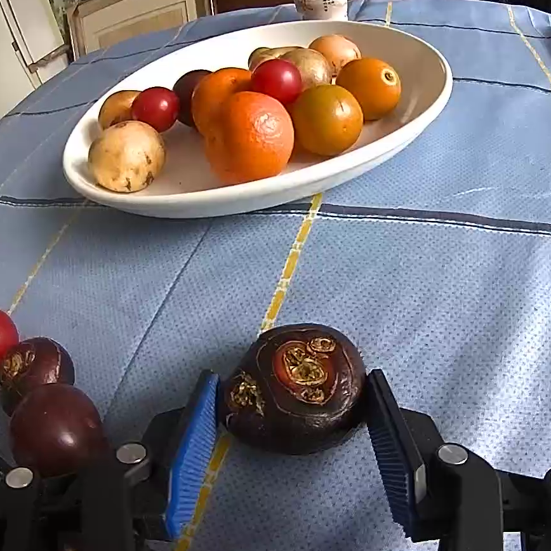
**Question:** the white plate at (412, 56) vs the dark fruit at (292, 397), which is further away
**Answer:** I think the white plate.

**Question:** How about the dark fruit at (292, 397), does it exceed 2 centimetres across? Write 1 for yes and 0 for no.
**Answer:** 1

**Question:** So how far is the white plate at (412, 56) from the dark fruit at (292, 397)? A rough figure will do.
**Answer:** Estimated: 0.24 metres.

